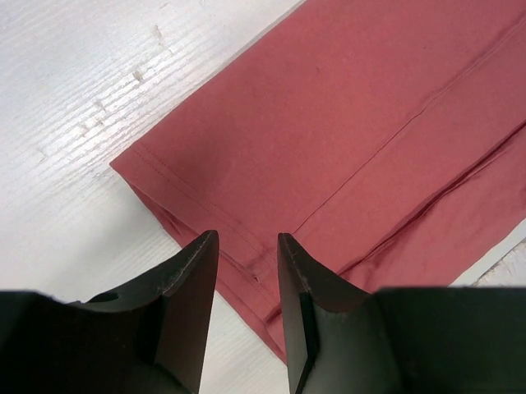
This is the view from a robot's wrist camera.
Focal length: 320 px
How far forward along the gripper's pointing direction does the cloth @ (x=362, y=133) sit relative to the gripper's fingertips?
11.9 cm ahead.
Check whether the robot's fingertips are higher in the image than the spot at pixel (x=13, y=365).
Yes.
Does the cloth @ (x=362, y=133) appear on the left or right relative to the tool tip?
Right!
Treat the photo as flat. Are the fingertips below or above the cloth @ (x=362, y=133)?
The fingertips appear below the cloth @ (x=362, y=133) in the photo.
